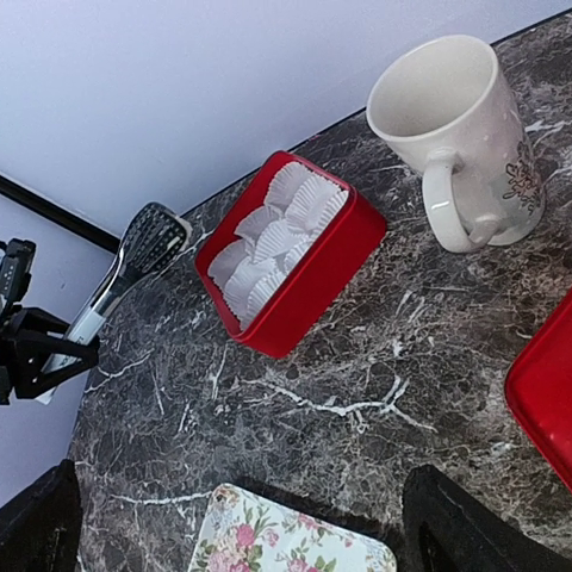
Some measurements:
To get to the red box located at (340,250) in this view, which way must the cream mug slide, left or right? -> Left
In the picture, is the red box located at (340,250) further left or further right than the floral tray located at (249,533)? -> Right
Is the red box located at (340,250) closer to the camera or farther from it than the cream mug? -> Farther
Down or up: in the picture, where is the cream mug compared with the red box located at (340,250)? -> Up
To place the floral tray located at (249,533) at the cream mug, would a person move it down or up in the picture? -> Up
